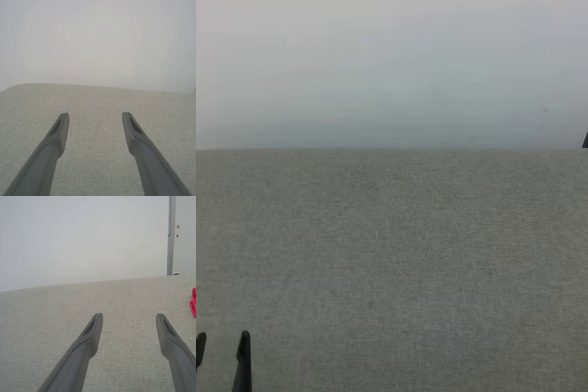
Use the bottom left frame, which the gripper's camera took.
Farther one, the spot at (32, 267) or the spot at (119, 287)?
the spot at (32, 267)
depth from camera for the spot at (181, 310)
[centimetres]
25.8 centimeters
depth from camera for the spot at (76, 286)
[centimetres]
48.6 centimeters
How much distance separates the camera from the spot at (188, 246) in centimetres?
58.1 centimeters
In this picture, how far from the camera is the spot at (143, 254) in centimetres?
58.9 centimeters
